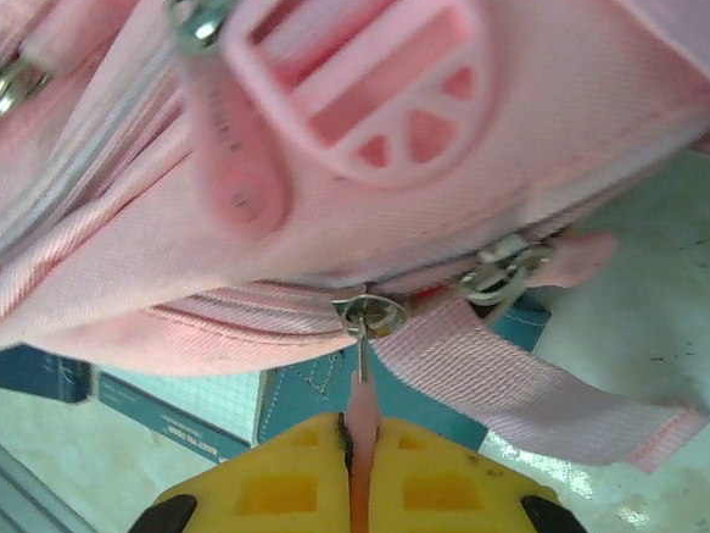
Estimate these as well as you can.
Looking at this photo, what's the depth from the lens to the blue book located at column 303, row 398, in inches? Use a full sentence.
In this image, the depth of the blue book located at column 303, row 398 is roughly 7 in.
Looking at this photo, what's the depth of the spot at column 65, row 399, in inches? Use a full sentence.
In this image, the depth of the spot at column 65, row 399 is roughly 10 in.
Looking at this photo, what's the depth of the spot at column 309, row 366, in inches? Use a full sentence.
In this image, the depth of the spot at column 309, row 366 is roughly 7 in.
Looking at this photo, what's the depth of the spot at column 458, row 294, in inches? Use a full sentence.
In this image, the depth of the spot at column 458, row 294 is roughly 4 in.
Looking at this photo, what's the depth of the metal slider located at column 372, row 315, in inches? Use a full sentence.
In this image, the depth of the metal slider located at column 372, row 315 is roughly 4 in.
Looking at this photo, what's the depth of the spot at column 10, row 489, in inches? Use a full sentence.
In this image, the depth of the spot at column 10, row 489 is roughly 12 in.
